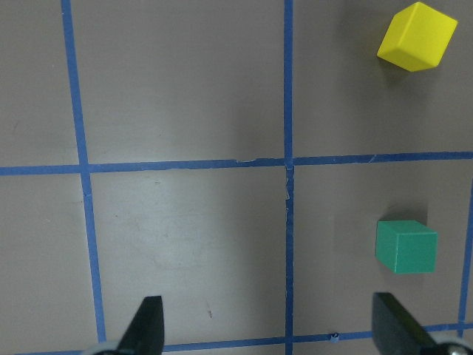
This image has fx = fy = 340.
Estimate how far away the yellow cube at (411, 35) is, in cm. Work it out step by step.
Actual span: about 6.6 cm
Opposite edges: (389, 25), (445, 51)
Apparent span = sqrt((445 - 389)^2 + (51 - 25)^2) = 62 px
Depth = focal length * actual span / apparent span = 340 * 6.6 / 62 = 36.2 cm
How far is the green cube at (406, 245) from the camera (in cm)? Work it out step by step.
Actual span: about 6.5 cm
Opposite edges: (406, 220), (406, 274)
Apparent span = 274 - 220 = 54 px
Depth = focal length * actual span / apparent span = 340 * 6.5 / 54 = 40.9 cm
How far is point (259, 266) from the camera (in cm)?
43.7
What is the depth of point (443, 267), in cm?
45.5
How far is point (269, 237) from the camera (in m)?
0.431
